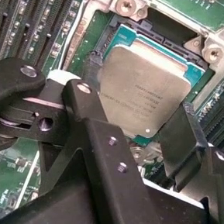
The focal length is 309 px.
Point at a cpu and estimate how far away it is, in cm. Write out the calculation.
Location: (146, 84)
Edges: (101, 65), (176, 107)
Span in the image = √((176 - 101)² + (107 - 65)²) = 86 px
Real span ≈ 4.3 cm
Distance from the camera = focal length · real span / span in the image = 309 · 4.3 / 86 = 15.5 cm
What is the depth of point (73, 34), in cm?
14.1
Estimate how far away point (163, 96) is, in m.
0.15
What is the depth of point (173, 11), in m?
0.13
